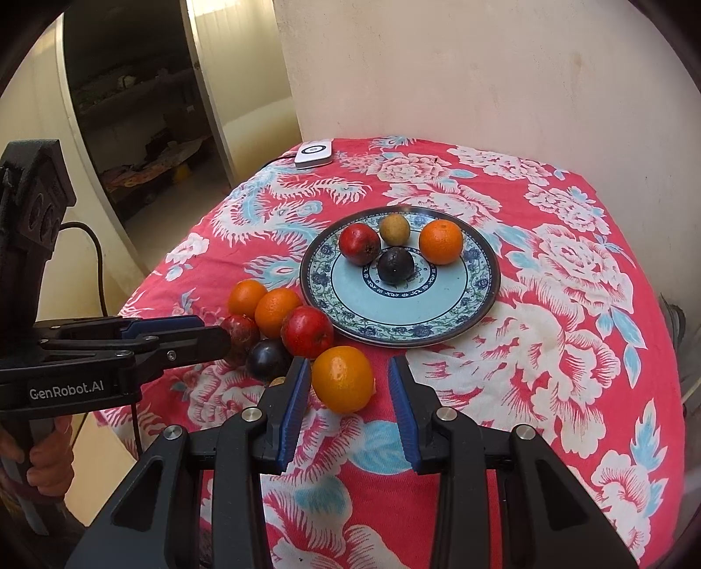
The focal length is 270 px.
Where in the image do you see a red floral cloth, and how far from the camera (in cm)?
(548, 350), 14.1 cm

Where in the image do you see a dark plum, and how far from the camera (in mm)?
(395, 265), 184 mm

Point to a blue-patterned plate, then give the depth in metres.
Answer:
[438, 315], 0.170 metres

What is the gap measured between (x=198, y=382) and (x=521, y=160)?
1.708 feet

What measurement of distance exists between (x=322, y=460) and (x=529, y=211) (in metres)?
0.312

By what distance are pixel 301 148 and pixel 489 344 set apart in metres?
0.431

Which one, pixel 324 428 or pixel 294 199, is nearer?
pixel 324 428

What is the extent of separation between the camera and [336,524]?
9.5 centimetres

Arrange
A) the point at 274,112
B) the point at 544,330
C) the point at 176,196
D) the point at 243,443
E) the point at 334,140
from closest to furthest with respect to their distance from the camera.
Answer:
1. the point at 243,443
2. the point at 544,330
3. the point at 334,140
4. the point at 274,112
5. the point at 176,196

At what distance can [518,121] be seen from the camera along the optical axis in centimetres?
31.5

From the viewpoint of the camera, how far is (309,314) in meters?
0.143

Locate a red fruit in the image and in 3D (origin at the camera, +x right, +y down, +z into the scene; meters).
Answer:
(359, 243), at (0.006, -0.037, 0.195)

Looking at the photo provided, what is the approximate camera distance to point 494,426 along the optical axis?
0.119 metres

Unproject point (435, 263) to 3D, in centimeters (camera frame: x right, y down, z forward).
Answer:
(6.3, -2.3, 19.6)

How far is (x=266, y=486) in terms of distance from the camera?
111 mm

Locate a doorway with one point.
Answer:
[145, 131]

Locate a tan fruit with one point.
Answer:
[394,228]

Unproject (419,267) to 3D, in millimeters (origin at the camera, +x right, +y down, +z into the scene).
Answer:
(52, -20, 203)

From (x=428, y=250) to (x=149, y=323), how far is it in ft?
0.649

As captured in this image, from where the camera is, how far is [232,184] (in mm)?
1416

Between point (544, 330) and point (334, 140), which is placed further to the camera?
point (334, 140)

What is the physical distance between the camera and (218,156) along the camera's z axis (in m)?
2.515

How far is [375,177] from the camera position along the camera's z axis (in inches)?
12.97
